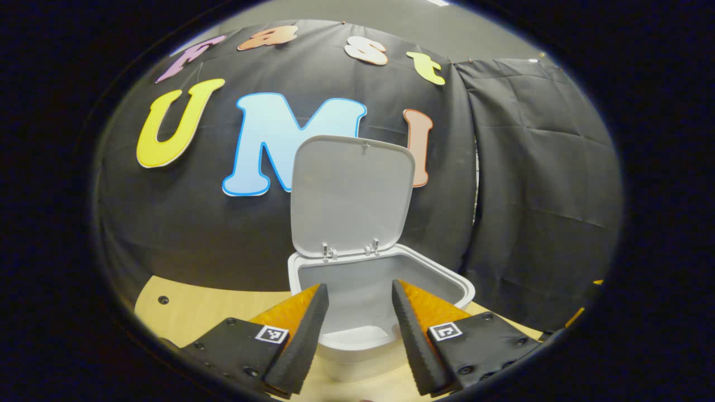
I want to know how far point (380,221) is from the camera. (in centimeters) Leave out the unit.
31.2
What distance is point (311,314) from the camera at (centimeters)? Leave out the unit.
9.1
Looking at this photo, is point (331,266) farther from the camera than point (436,250)? Write 1 for yes and 0 for no.
0
